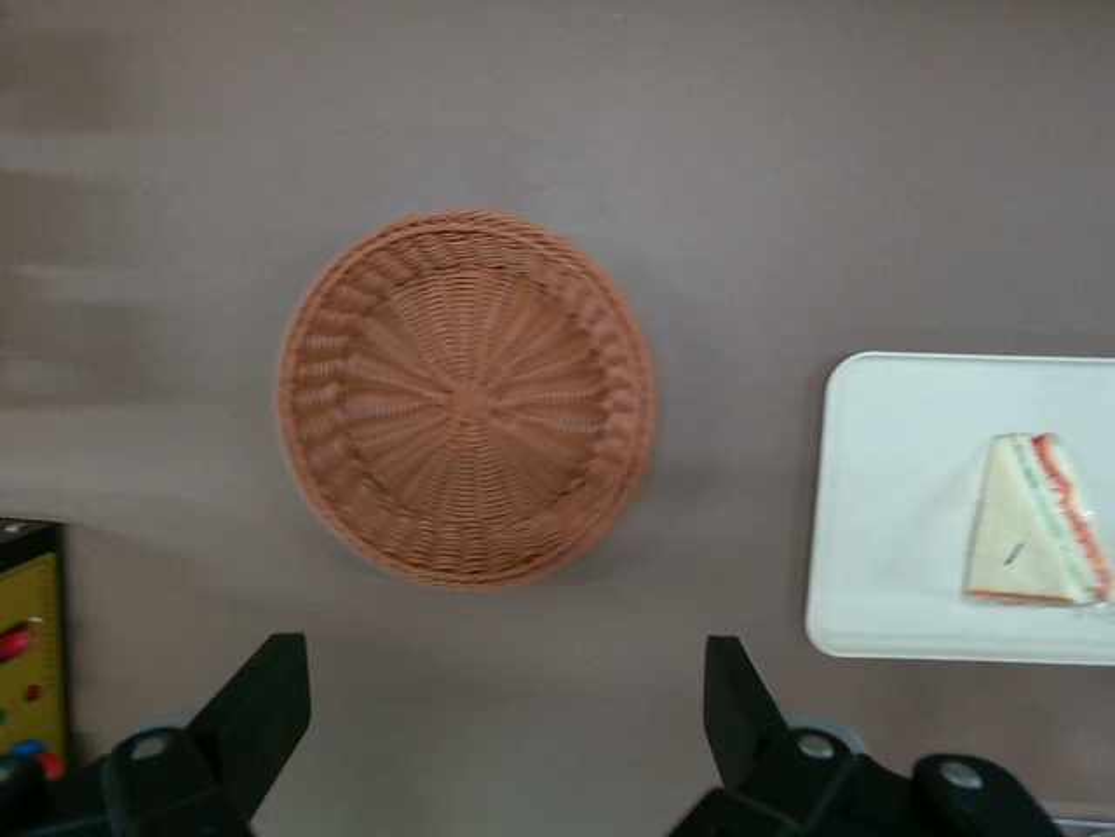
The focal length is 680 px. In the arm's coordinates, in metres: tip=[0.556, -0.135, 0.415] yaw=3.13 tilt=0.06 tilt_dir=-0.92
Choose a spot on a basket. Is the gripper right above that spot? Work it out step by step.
Basket: pixel (471, 400)
Going straight down, the gripper lands at: (562, 433)
Error right in the image ≈ -0.075 m
Error up in the image ≈ 0.028 m
Image right, in the arm's axes = (cos(yaw), sin(yaw)) = (cos(3.13), sin(3.13)) = (-1.000, 0.012)
Image up, in the arm's axes = (-sin(yaw), cos(yaw)) = (-0.012, -1.000)
Move = error right × image right + error up × image up = -0.075 × (-1.000, 0.012) + 0.028 × (-0.012, -1.000) = (0.075, -0.029) m
Goal = tip + move = (0.556, -0.135) + (0.075, -0.029) = (0.631, -0.164) m
Length of the move = √(0.075² + (-0.029)²) = 0.080 m
Lined up (within 0.02 m)? 0.080 ≥ 0.02, so no
